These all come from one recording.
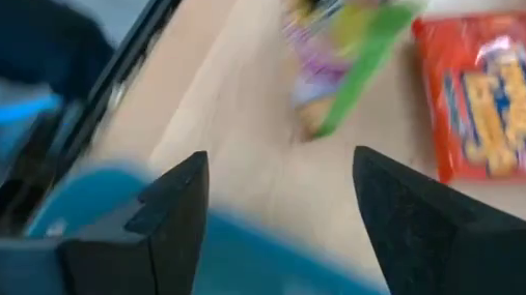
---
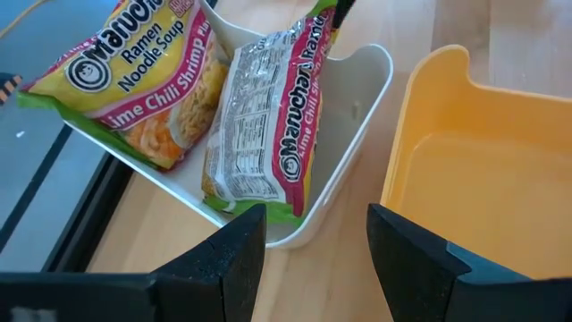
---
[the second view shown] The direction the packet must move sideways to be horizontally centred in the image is right.
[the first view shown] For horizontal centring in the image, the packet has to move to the left.
